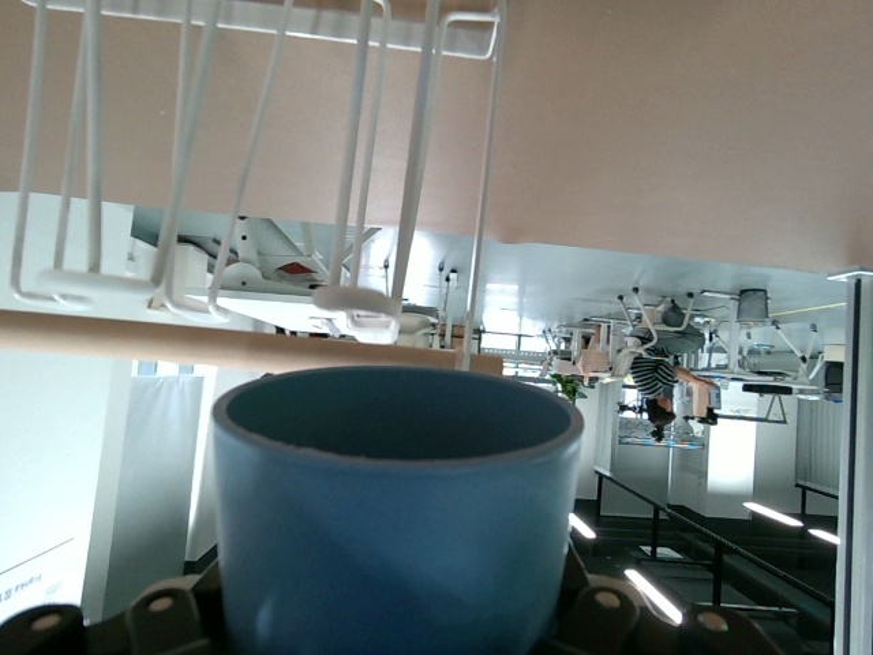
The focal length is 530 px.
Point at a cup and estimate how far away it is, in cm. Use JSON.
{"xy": [396, 501], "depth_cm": 7.6}
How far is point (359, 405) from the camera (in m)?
0.137
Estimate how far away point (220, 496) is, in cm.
9.1
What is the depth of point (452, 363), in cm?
17.8
